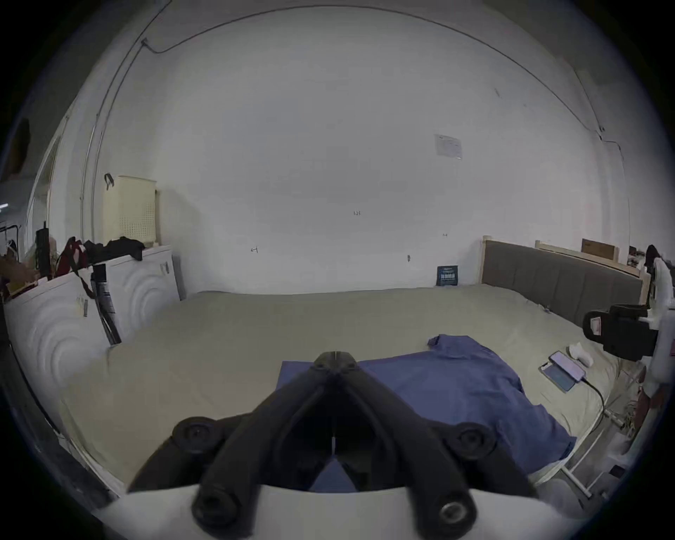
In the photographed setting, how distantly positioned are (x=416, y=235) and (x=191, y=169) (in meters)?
1.616

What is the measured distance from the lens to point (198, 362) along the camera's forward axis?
1.561ft

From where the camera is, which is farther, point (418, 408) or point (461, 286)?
point (461, 286)

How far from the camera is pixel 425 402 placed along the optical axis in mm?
369

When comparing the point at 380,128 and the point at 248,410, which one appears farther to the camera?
the point at 380,128

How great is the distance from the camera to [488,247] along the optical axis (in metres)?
1.115

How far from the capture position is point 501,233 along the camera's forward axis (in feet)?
4.028

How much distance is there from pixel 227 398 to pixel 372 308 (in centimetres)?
70.1

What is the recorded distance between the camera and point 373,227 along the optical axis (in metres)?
1.185

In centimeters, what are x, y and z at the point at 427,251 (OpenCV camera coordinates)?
(59.2, -13.0, 123.3)

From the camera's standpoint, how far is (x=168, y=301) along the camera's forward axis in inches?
38.18

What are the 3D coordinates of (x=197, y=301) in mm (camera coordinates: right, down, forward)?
(-813, 180, 962)

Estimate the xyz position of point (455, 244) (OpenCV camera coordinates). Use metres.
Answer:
(0.824, -0.181, 1.232)

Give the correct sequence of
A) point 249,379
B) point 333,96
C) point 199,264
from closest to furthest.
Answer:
point 249,379 → point 333,96 → point 199,264

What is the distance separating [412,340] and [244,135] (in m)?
1.464

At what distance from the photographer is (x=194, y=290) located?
121.2cm

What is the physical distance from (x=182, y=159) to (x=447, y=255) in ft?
6.622

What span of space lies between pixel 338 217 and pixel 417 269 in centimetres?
62.0

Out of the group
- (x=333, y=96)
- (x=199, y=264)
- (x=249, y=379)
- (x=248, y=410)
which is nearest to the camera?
(x=248, y=410)

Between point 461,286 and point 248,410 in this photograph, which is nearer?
point 248,410

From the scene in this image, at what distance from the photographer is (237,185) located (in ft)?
3.559

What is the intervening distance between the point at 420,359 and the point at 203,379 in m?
0.620

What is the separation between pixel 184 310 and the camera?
0.828m
